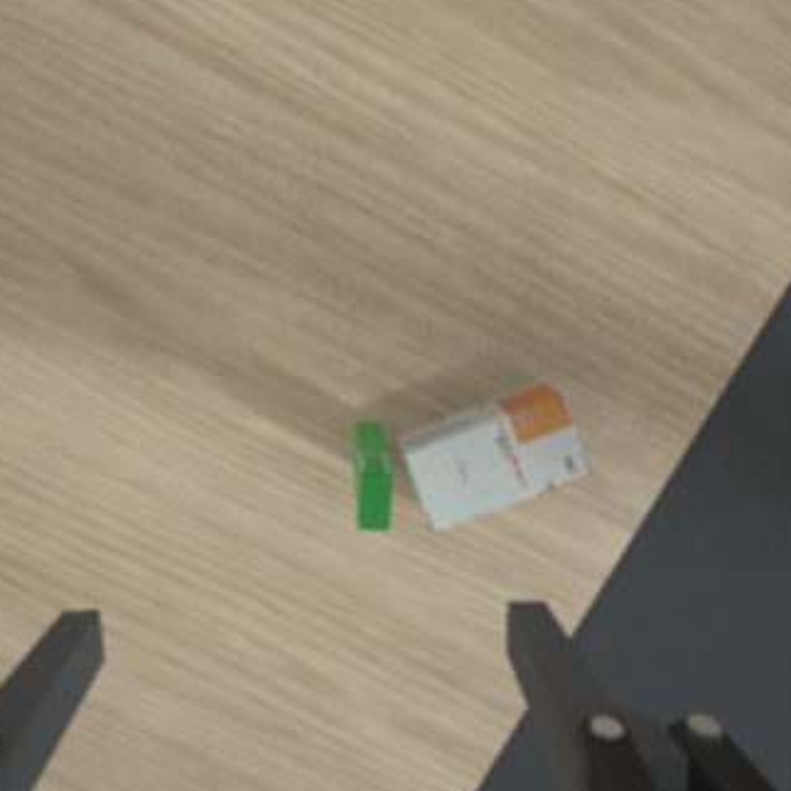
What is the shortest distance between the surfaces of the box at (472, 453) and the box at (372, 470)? 0.6cm.
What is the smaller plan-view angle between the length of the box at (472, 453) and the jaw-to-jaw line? 20 deg.
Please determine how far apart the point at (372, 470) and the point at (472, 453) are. 4.8cm.
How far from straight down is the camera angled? 12 deg.
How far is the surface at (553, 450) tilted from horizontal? 0 deg.
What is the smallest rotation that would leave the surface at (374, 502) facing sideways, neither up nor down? 89 deg.
